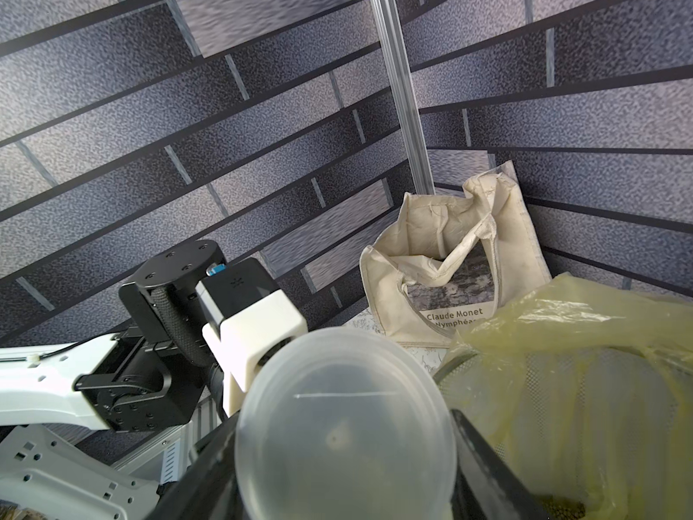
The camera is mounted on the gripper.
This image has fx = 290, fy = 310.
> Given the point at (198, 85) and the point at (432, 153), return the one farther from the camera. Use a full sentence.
Between the point at (198, 85) and the point at (432, 153), the object deeper in the scene is the point at (432, 153).
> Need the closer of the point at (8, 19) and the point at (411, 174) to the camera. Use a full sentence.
When the point at (8, 19) and the point at (411, 174) are compared by distance to the camera, the closer is the point at (8, 19).
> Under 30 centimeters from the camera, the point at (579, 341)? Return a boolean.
true
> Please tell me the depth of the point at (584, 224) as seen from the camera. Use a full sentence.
Seen from the camera, the point at (584, 224) lies at a depth of 49.6 centimeters.
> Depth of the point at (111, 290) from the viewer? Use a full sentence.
The camera depth at the point at (111, 290) is 56.0 centimeters.
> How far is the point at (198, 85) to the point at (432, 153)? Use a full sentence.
Going straight from the point at (198, 85) to the point at (432, 153) covers 52.2 centimeters.
